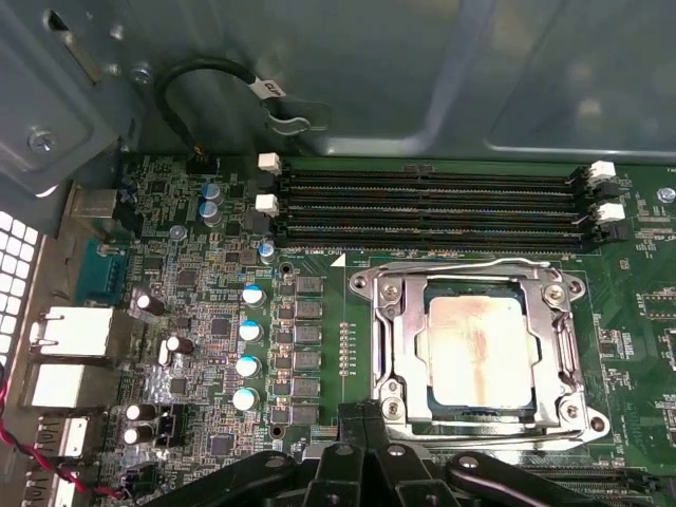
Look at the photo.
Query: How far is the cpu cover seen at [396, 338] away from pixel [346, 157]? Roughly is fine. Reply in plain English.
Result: Approximately 89 mm.
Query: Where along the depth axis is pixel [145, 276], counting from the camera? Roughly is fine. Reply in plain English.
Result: I'd say 182 mm.
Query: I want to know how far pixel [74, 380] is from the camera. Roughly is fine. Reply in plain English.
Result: The camera is 141 mm from pixel [74, 380].
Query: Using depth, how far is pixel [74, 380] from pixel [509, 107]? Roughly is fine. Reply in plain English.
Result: Approximately 192 mm.
